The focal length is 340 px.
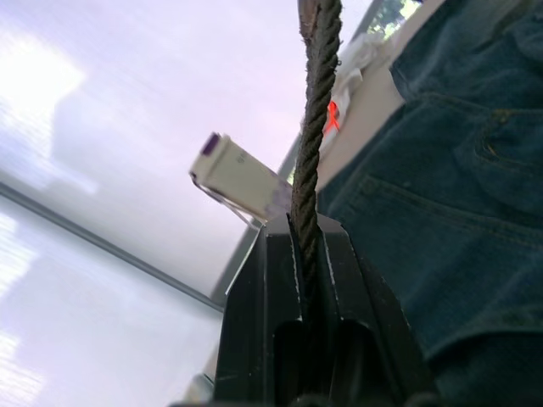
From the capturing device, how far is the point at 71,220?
72.0 centimetres

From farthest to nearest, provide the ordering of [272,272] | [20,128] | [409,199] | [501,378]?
[20,128] → [409,199] → [501,378] → [272,272]

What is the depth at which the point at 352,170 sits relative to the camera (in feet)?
1.364

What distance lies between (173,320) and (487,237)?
668mm

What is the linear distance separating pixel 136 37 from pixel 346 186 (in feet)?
2.070

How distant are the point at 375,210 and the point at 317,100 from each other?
0.246 m

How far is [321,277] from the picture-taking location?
2.62 inches

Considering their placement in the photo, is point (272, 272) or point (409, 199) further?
point (409, 199)

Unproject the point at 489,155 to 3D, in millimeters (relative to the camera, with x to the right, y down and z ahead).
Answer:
(146, -27, 217)

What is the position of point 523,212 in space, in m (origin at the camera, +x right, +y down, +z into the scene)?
(0.137, 0.009, 0.175)

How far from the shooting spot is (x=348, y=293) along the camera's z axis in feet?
0.203

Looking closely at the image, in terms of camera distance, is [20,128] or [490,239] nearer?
[490,239]

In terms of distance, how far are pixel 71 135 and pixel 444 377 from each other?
2.650 feet

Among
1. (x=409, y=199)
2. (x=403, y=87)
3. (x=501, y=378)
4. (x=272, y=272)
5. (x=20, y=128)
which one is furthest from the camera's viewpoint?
(x=20, y=128)

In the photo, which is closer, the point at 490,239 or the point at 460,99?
the point at 490,239

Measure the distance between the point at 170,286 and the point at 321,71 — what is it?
0.730 meters

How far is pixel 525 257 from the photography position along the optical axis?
0.162m

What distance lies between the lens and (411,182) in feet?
0.928

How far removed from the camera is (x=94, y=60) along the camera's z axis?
73.0 centimetres

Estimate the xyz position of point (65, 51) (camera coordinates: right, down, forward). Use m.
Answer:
(-0.425, -0.305, 0.703)

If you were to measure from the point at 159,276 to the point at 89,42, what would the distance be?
52.4cm

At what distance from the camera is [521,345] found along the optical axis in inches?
5.60

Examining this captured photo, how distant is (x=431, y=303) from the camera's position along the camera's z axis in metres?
0.198
